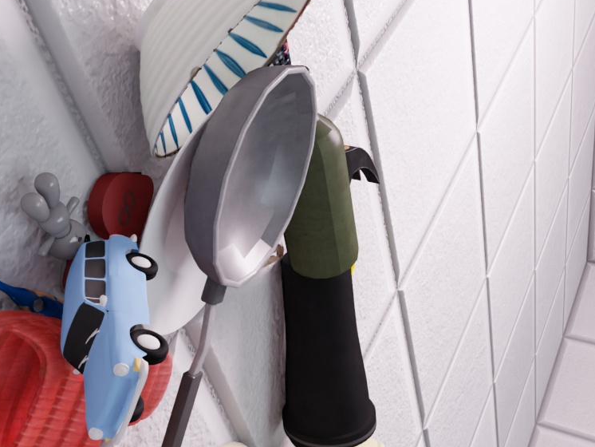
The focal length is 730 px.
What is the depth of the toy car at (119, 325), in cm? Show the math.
Edge pixels: (86, 242), (114, 437)
Real size ≈ 11.9 cm
Apparent size = √((114 - 86)² + (437 - 242)²) = 197 px
Depth = focal length × real size / apparent size = 730 × 11.9 / 197 = 44.1 cm
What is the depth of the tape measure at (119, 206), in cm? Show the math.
Edge pixels: (138, 172), (138, 240)
Real size ≈ 5.0 cm
Apparent size = 240 - 172 = 68 px
Depth = focal length × real size / apparent size = 730 × 5.0 / 68 = 53.7 cm
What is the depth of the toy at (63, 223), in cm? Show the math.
Edge pixels: (23, 195), (64, 286)
Real size ≈ 6.8 cm
Apparent size = √((64 - 23)² + (286 - 195)²) = 100 px
Depth = focal length × real size / apparent size = 730 × 6.8 / 100 = 49.6 cm
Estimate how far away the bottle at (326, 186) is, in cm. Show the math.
Edge pixels: (318, 113), (338, 275)
Real size ≈ 15.4 cm
Apparent size = √((338 - 318)² + (275 - 113)²) = 163 px
Depth = focal length × real size / apparent size = 730 × 15.4 / 163 = 69.0 cm
